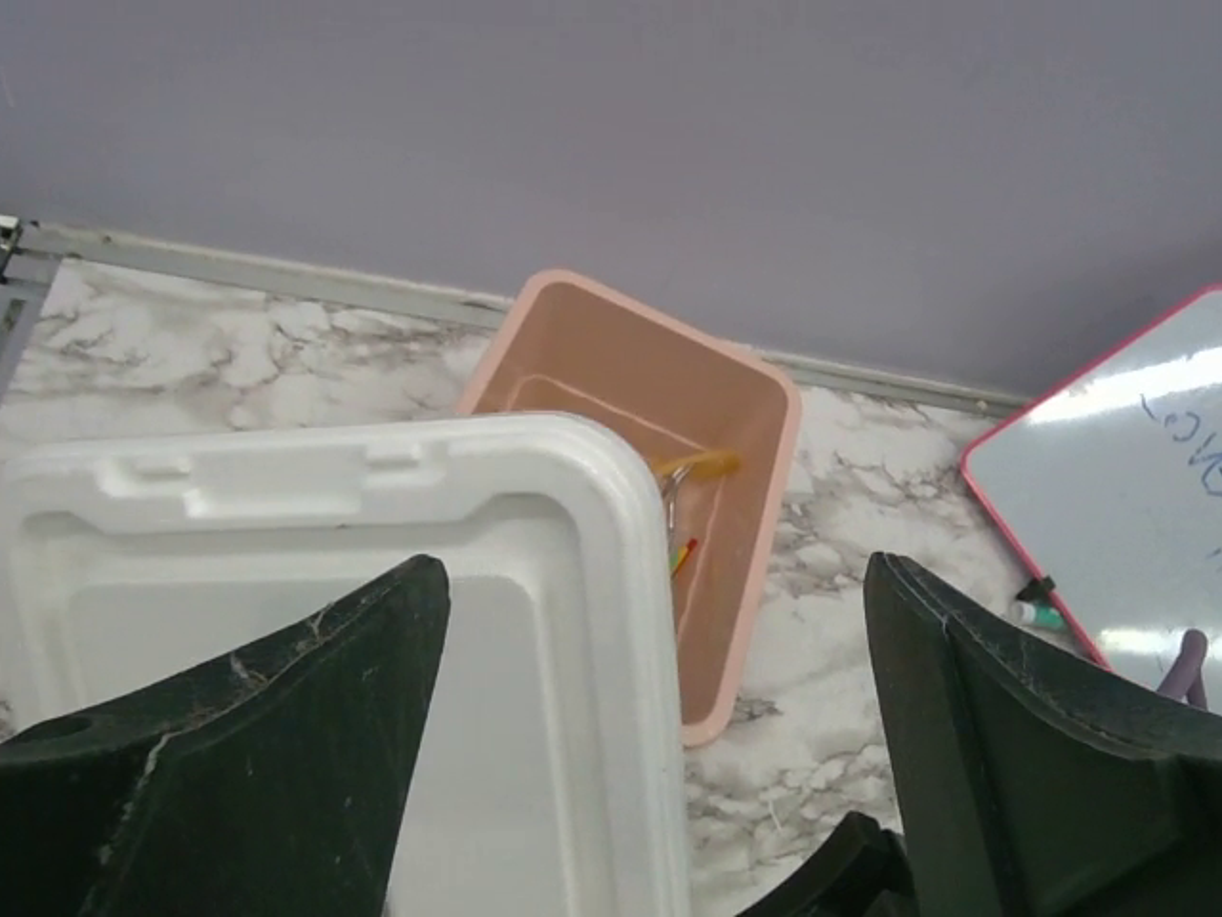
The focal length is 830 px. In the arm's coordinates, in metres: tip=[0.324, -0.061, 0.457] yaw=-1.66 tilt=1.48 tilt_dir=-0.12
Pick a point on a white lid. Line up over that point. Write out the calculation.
White lid: at (167, 545)
Where the gripper would land: (530, 749)
Gap right in the image ≈ -0.112 m
Gap up in the image ≈ 0.051 m
Image right, in the arm's axes = (cos(yaw), sin(yaw)) = (cos(-1.66), sin(-1.66)) = (-0.089, -0.996)
Image up, in the arm's axes = (-sin(yaw), cos(yaw)) = (0.996, -0.089)
Move = gap right × image right + gap up × image up = -0.112 × (-0.089, -0.996) + 0.051 × (0.996, -0.089) = (0.061, 0.107) m
New position = tip + move = (0.324, -0.061) + (0.061, 0.107) = (0.385, 0.046) m
Distance to move = √(0.061² + 0.107²) = 0.123 m
Lined up already (within 0.02 m)? 0.123 ≥ 0.02, so no
